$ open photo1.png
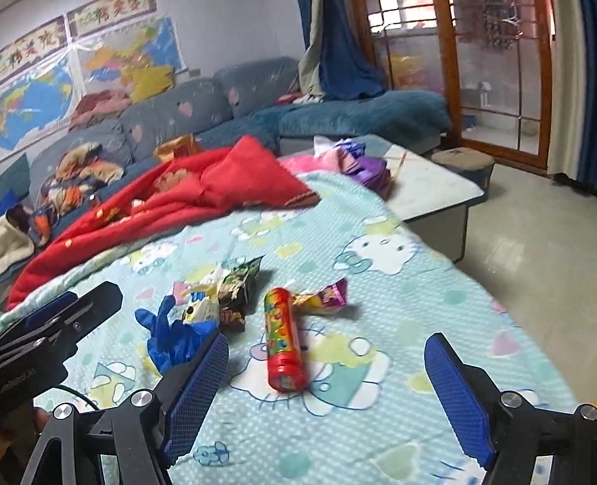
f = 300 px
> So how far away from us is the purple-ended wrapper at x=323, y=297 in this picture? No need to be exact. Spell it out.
Two hundred eighty-three millimetres.
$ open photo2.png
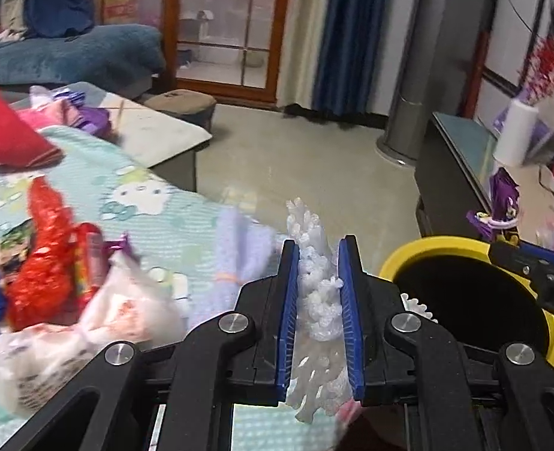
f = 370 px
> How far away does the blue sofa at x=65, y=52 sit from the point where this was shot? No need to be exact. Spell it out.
One thousand four hundred seventeen millimetres.
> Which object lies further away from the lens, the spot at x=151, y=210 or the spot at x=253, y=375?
The spot at x=151, y=210.
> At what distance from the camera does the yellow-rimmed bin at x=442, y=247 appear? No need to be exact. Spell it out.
Five hundred millimetres.
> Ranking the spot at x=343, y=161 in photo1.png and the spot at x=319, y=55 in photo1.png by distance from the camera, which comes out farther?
The spot at x=319, y=55 in photo1.png.
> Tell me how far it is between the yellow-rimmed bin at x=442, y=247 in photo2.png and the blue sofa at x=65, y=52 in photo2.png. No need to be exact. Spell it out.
One thousand seven hundred seventy millimetres.
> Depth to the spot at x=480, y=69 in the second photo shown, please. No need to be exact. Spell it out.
One thousand five hundred eighty-six millimetres.
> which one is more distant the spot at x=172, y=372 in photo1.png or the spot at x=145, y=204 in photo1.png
The spot at x=145, y=204 in photo1.png.
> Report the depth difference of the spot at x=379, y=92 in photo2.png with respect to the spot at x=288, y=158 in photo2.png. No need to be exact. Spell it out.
Two hundred eighty-three millimetres.
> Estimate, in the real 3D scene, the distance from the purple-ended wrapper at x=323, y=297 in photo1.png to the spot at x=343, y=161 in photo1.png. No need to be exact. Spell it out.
Five hundred twenty-two millimetres.
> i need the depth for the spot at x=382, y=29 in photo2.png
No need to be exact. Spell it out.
One thousand eight hundred forty-five millimetres.
